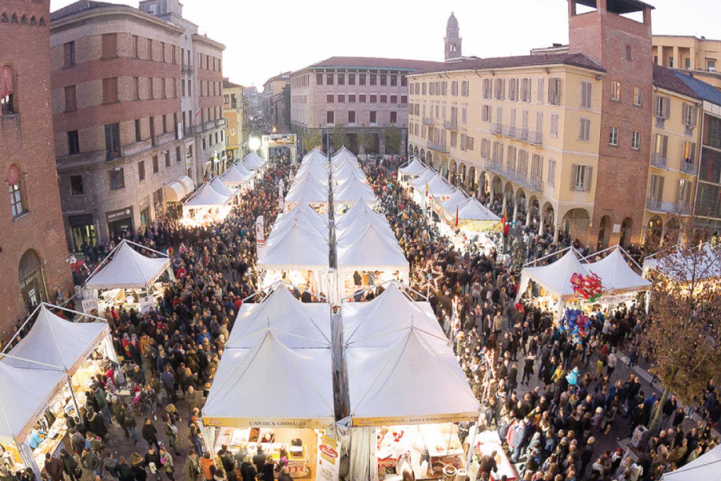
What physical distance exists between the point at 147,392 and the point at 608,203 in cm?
2323

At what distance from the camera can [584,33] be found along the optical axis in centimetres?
2905

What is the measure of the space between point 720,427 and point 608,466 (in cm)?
529

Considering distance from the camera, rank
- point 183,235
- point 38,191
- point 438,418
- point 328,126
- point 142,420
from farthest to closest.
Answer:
point 328,126
point 183,235
point 38,191
point 142,420
point 438,418

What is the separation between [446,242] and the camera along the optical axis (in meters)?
25.8

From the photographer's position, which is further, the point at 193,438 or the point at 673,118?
the point at 673,118

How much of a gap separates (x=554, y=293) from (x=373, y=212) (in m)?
8.57

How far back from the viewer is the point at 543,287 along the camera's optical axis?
18.5 meters

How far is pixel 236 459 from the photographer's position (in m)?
11.2

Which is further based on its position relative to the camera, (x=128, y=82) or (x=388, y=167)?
(x=388, y=167)

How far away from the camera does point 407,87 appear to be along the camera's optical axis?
67875 millimetres

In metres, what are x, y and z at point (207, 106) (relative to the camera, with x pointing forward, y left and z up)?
(49.50, 12.99, 11.40)

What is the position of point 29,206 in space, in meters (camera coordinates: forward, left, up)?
(18.55, 10.53, 1.07)

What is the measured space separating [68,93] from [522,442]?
83.1ft

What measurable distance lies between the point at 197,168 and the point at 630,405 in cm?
3792

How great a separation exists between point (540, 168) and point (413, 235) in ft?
30.9

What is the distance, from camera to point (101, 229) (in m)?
27.2

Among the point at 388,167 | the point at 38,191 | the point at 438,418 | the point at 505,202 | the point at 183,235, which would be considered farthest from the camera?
the point at 388,167

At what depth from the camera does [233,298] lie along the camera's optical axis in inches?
729

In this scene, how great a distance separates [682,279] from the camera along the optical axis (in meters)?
13.5

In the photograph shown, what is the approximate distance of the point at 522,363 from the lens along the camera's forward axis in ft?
54.3

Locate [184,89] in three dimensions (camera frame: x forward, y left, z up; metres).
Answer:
(42.44, 12.78, 10.97)
